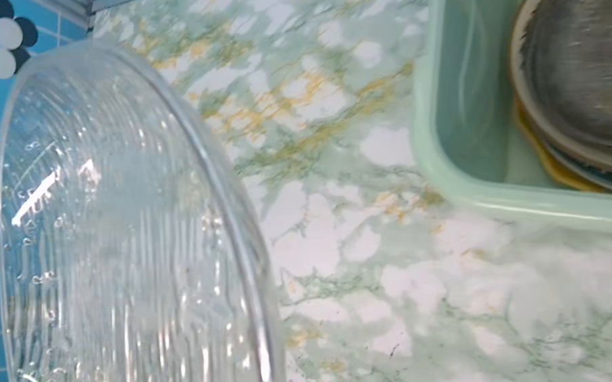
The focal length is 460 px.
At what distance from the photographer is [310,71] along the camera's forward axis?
0.510m

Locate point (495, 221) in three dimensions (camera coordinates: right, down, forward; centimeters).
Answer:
(15.6, 2.2, 40.4)

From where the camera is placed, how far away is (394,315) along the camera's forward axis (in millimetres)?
426

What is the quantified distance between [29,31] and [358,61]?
0.554m

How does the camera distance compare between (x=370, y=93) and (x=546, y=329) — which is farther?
(x=370, y=93)

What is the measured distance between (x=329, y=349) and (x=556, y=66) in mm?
292

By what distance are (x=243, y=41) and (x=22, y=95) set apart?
0.440 m

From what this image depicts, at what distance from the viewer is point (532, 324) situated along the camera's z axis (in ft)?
1.251

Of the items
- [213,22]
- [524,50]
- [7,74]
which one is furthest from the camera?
[7,74]

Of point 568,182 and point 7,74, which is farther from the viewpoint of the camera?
point 7,74

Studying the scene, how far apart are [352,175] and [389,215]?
0.174 feet

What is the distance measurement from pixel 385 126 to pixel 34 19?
0.605m

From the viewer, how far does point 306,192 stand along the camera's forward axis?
48.3 cm

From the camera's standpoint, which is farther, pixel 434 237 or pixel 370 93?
pixel 370 93

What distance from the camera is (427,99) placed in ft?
0.812

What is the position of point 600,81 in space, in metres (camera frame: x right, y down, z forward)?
(0.205, -0.074, 0.341)

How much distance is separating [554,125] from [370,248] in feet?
0.593

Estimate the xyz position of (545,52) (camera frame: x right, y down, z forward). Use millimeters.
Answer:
(175, -98, 354)

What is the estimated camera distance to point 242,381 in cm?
12.6

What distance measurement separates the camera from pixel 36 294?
166mm

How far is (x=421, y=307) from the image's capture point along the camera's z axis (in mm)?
417

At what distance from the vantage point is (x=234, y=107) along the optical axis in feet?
1.790

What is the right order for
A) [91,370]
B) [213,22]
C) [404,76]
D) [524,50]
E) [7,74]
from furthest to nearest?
[7,74] > [213,22] > [404,76] > [524,50] > [91,370]
